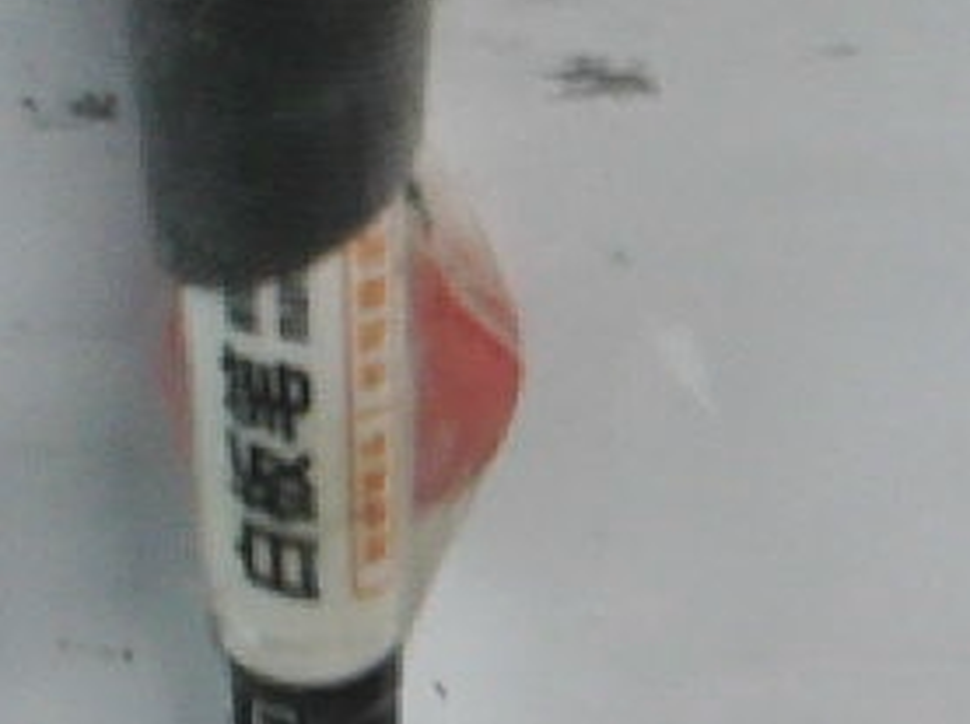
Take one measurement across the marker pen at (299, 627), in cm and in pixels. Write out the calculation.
Actual span ≈ 1.4 cm
Endpoints: (217, 631), (403, 624)
Span in the image = √((403 − 217)² + (631 − 624)²) = 186 px
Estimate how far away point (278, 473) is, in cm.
12.0
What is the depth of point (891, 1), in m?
0.127
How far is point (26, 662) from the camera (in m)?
0.174
